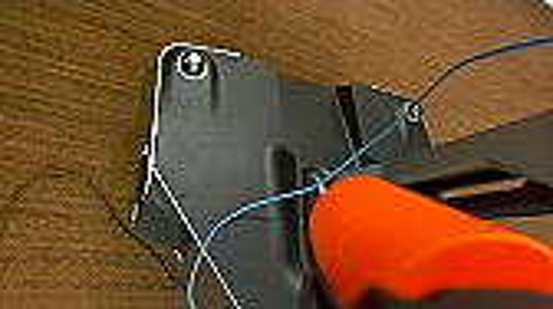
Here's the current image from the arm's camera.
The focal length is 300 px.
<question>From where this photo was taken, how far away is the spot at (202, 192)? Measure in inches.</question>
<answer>around 17 in</answer>
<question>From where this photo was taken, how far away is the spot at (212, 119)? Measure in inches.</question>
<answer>around 20 in</answer>
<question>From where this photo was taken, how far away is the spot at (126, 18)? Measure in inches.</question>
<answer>around 27 in</answer>
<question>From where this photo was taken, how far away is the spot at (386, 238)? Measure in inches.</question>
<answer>around 5 in</answer>
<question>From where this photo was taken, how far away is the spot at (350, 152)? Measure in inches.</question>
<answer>around 26 in</answer>
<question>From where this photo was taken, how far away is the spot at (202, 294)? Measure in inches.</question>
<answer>around 18 in</answer>
